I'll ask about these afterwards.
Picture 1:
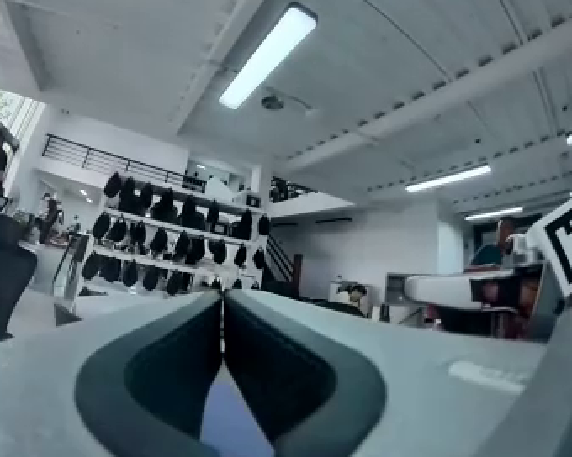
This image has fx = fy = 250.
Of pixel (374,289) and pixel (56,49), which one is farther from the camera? Pixel (374,289) lies farther out.
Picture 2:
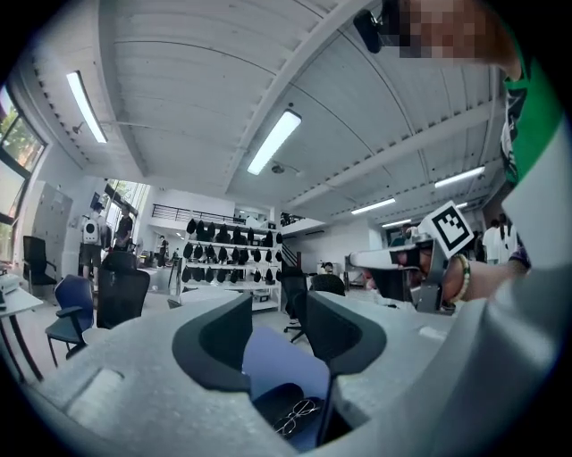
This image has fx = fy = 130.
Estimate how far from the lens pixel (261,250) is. That's 2.87 meters.
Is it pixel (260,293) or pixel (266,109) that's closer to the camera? Should be pixel (266,109).
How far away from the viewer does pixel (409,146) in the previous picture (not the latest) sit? 3.36 meters or so.
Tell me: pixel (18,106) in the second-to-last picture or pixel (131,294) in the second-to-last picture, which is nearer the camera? pixel (131,294) in the second-to-last picture
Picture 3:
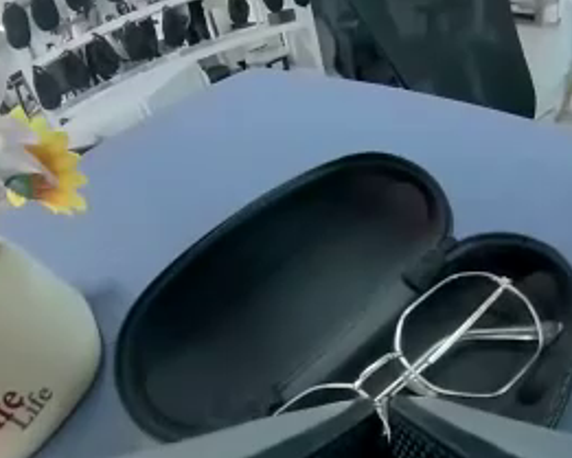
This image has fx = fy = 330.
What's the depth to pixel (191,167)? It's about 0.36 meters away.
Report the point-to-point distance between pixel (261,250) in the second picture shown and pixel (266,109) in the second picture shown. The distance is about 2.48 meters.
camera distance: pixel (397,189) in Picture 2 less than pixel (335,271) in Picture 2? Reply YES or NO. YES
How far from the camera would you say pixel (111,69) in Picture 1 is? The depth is 1.90 meters.
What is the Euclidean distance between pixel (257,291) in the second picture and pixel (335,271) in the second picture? I get 3.92 meters.
